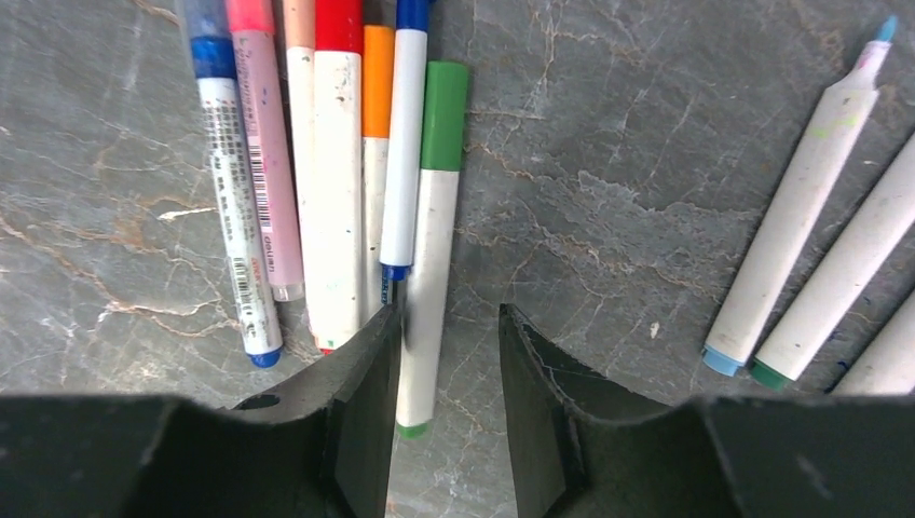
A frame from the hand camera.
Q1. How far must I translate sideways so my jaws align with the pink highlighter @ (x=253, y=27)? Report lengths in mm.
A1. Around 55 millimeters left.

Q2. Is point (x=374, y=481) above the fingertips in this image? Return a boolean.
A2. False.

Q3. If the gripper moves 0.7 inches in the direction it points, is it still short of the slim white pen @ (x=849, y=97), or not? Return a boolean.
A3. true

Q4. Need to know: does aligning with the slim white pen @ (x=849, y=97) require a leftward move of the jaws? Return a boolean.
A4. false

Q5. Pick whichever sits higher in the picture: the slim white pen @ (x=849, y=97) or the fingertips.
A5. The slim white pen @ (x=849, y=97) is higher in the picture.

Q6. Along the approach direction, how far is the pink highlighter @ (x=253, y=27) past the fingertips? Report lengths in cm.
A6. The pink highlighter @ (x=253, y=27): 5.2 centimeters.

